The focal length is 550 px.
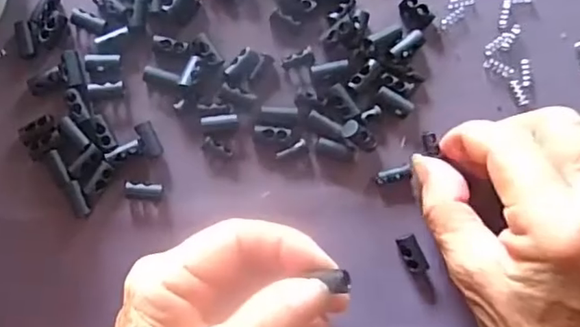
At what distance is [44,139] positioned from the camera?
25.1cm

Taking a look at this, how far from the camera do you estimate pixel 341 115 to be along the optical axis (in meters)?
0.277

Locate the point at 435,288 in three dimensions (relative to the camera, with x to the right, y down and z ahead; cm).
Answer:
(6.6, 5.8, 28.2)

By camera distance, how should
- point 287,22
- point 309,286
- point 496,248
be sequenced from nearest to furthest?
point 309,286 < point 496,248 < point 287,22

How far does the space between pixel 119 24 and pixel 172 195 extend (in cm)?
9.1

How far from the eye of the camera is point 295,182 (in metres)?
0.280

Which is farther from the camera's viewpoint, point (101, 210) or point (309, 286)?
point (101, 210)

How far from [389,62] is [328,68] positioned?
3.0 cm

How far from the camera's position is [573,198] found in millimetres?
233

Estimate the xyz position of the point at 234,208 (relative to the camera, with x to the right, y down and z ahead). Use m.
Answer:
(-0.029, 0.022, 0.275)

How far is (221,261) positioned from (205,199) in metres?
0.057

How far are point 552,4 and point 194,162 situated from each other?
19.6 centimetres

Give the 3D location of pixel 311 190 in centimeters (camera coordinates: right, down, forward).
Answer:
(0.9, 1.3, 28.1)

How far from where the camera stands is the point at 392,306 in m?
0.282

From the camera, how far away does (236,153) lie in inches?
10.84

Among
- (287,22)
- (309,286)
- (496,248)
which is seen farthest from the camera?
(287,22)

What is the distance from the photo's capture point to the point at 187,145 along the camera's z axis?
0.273m

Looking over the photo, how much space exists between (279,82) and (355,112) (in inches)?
1.58

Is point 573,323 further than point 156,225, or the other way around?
point 156,225

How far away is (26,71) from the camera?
0.256m

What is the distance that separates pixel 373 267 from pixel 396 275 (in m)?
0.011

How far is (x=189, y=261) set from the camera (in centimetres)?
21.7

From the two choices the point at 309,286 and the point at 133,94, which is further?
the point at 133,94
